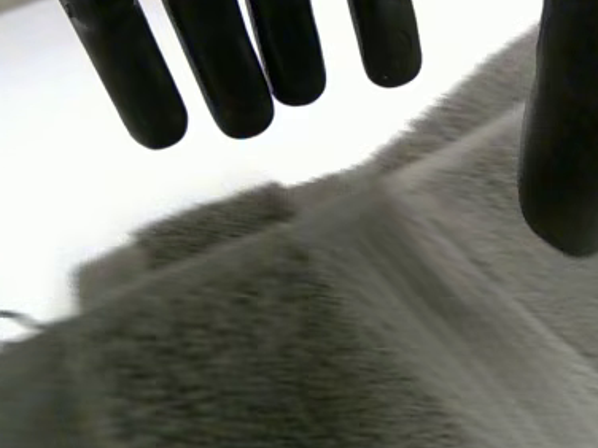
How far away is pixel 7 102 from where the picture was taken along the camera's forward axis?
0.448 meters

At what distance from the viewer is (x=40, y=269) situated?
1.009 feet

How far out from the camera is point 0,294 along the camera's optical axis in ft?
0.988

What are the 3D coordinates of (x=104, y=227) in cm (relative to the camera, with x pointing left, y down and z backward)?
(9.5, 0.1, -31.9)

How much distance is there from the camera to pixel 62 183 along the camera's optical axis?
355mm

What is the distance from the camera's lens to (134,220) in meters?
0.318

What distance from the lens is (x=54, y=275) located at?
0.992 ft

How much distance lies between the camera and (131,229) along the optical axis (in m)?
0.313

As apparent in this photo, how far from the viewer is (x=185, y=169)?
339mm

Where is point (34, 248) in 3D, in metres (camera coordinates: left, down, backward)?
(0.128, 0.011, -0.319)

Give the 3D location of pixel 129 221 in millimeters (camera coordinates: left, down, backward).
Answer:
(83, -2, -318)

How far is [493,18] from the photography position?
38.7 centimetres
